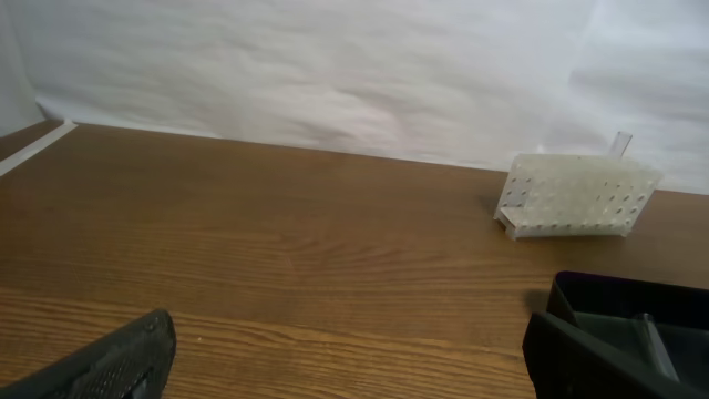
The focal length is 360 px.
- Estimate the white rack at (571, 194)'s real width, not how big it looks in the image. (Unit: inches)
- approximately 4.0in
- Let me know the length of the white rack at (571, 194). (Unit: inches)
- approximately 7.0in
